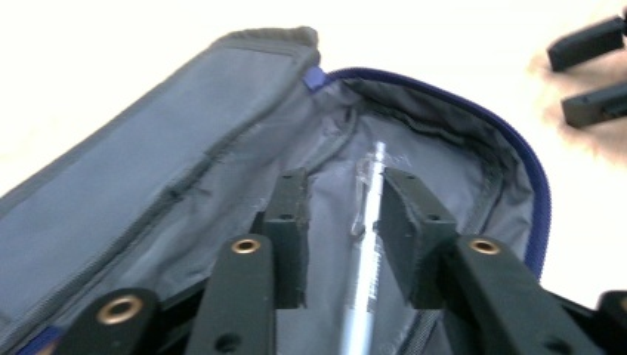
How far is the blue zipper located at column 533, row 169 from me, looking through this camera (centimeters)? Looks like 13.5cm.
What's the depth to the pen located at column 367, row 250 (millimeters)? Somewhere near 154mm.
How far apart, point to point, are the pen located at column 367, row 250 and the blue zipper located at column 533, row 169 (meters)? Best guess: 0.080m.
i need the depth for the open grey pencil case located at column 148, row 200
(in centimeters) The camera is 13.2cm from the open grey pencil case located at column 148, row 200.
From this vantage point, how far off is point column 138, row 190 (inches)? Around 5.5in.
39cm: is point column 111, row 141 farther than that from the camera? no
